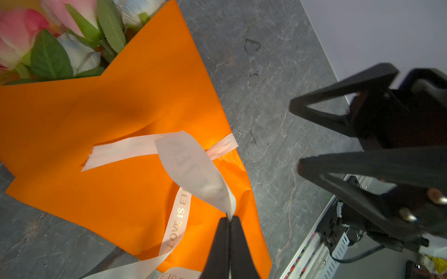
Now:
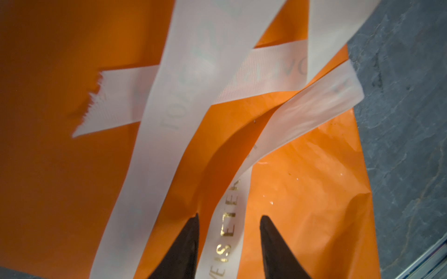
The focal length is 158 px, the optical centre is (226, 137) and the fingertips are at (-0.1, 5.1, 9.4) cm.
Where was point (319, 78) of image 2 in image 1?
[219, 140]
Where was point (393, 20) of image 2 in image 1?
[255, 117]
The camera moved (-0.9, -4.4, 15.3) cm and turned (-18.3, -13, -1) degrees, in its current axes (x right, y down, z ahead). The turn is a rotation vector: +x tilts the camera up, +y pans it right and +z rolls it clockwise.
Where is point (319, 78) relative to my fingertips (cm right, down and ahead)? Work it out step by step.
Same point in image 1: (219, 140)
Lens distortion: small
Without the rotation = (219, 140) rotated by (18.3, 13, 1) degrees = (256, 88)
Parallax in x = 256 - 319 = -63 px
Pixels from centre = 256 - 226 = 30 px
Depth = (focal length × move right - pixels from centre × move ahead) / parallax = (158 × (-0.9) - 30 × 15.3) / (-63) = (-142.2 - 459) / (-63) = -601.2 / (-63) = 9.5 cm
Right of the camera ≈ 5.7 cm
Down from the camera ≈ -3.3 cm
Offset = (right, down, depth) - fingertips = (5.7, -3.3, 9.5) - (-0.1, 5.1, 9.4) = (5.8, -8.4, 0.1) cm
Between the fingers? no
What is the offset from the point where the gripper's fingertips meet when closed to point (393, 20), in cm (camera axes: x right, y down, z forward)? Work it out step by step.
Same point in image 1: (255, 117)
Lens distortion: small
Without the rotation = (255, 117) rotated by (18.3, 13, 1) degrees = (301, 58)
Parallax in x = 301 - 393 = -92 px
Pixels from centre = 301 - 226 = 75 px
Depth = (focal length × move right - pixels from centre × move ahead) / parallax = (158 × (-0.9) - 75 × 15.3) / (-92) = (-142.2 - 1147.5) / (-92) = -1289.7 / (-92) = 14.0 cm
Right of the camera ≈ 14.9 cm
Down from the camera ≈ -9.8 cm
Offset = (right, down, depth) - fingertips = (14.9, -9.8, 14.0) - (-0.1, 5.1, 9.4) = (15.0, -14.9, 4.6) cm
Between the fingers? no
